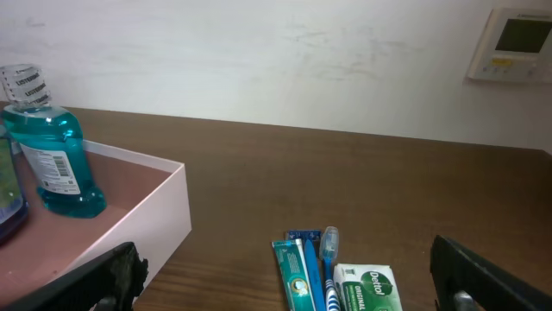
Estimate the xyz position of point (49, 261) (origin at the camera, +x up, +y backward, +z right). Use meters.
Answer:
(-0.108, -0.280, -0.226)

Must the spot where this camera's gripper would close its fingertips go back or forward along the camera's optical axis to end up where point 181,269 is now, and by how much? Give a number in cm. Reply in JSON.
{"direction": "forward", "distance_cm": 19.1}

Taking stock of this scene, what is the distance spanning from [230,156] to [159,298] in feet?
0.905

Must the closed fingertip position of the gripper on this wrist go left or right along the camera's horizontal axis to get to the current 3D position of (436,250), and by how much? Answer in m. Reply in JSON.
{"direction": "right", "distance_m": 0.053}

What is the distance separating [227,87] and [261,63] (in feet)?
0.301

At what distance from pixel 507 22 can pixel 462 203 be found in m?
0.354

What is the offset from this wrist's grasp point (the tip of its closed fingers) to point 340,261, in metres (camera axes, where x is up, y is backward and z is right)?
(-0.083, -0.215, 0.074)

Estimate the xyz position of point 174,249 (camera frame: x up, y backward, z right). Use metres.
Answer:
(-0.102, -0.302, -0.107)

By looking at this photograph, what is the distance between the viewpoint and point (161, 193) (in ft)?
0.819

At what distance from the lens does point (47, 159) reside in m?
0.287

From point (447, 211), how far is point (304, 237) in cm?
23.1

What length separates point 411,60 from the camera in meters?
0.555

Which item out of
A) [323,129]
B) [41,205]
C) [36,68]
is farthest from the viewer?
[323,129]

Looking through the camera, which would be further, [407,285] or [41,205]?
[41,205]

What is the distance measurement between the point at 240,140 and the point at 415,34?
15.49 inches

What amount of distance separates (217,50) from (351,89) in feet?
0.949

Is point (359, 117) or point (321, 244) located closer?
point (321, 244)

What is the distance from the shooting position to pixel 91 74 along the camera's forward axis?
61.1cm

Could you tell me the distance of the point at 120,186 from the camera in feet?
1.113

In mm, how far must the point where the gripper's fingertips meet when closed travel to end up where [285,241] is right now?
234

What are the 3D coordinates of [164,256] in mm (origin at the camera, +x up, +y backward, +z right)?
(-103, -283, -111)

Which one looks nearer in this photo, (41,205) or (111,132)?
(41,205)

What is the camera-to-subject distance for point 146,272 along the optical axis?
10.0 cm

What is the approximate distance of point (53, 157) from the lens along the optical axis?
0.287 m

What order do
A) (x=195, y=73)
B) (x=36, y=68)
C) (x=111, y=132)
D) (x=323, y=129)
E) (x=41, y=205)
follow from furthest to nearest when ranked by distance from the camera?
(x=323, y=129) > (x=195, y=73) > (x=111, y=132) > (x=41, y=205) > (x=36, y=68)

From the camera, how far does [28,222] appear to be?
32.6cm

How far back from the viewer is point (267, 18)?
535 millimetres
